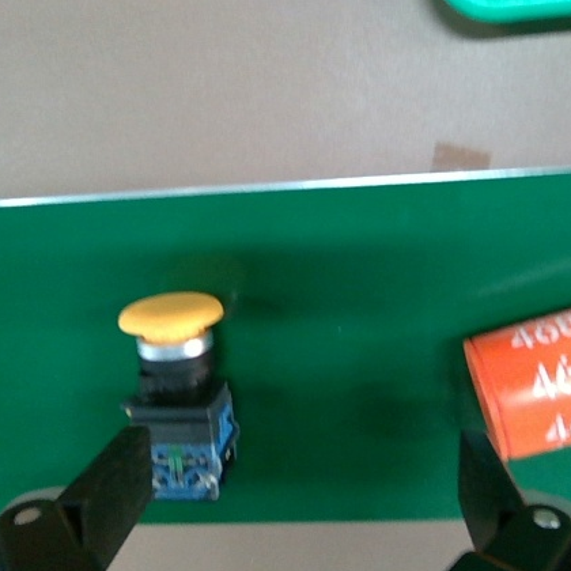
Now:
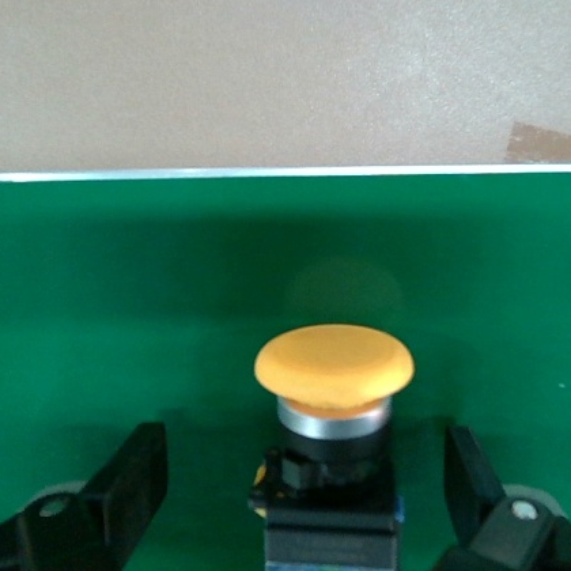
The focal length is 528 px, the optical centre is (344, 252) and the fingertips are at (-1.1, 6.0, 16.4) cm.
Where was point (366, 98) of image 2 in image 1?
[326, 129]
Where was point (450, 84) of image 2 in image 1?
[387, 117]
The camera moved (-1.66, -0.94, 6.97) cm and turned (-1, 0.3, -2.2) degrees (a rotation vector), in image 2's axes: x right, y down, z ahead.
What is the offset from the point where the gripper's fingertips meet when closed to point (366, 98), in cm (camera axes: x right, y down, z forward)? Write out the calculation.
In image 1: (326, 129)
Lens distortion: small
Without the rotation = (326, 129) rotated by (1, -0.3, 2.2) degrees = (328, 119)
Disparity in x = 328 − 366 = -38 px
Pixels from centre = 328 − 344 = -16 px
Depth = (focal length × move right − pixels from centre × move ahead) ÷ disparity = (528 × (-1.66) − (-16) × 6.97) ÷ (-38) = (-876.48 − (-111.52)) ÷ (-38) = -764.96 ÷ (-38) = 20.1 cm
Right of the camera = (x − centre x) × depth ÷ focal length = (366 − 344) × 20.1 ÷ 528 = 0.8 cm
Down from the camera = (y − centre y) × depth ÷ focal length = (98 − 252) × 20.1 ÷ 528 = -5.9 cm
Offset = (right, down, depth) − fingertips = (0.8, -5.9, 20.1) − (-1.1, 6.0, 16.4) = (1.9, -11.9, 3.7) cm
If I closed now, would that point be between the fingertips? no
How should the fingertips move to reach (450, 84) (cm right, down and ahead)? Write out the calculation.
In image 1: (387, 117)
Lens distortion: small
Without the rotation = (387, 117) rotated by (1, -0.3, 2.2) degrees = (390, 109)
Disparity in x = 390 − 450 = -60 px
Pixels from centre = 390 − 344 = 46 px
Depth = (focal length × move right − pixels from centre × move ahead) ÷ disparity = (528 × (-1.66) − 46 × 6.97) ÷ (-60) = (-876.48 − 320.62) ÷ (-60) = -1197.1 ÷ (-60) = 20.0 cm
Right of the camera = (x − centre x) × depth ÷ focal length = (450 − 344) × 20.0 ÷ 528 = 4.0 cm
Down from the camera = (y − centre y) × depth ÷ focal length = (84 − 252) × 20.0 ÷ 528 = -6.4 cm
Offset = (right, down, depth) − fingertips = (4.0, -6.4, 20.0) − (-1.1, 6.0, 16.4) = (5.1, -12.4, 3.6) cm
If I closed now, would that point be between the fingertips? no
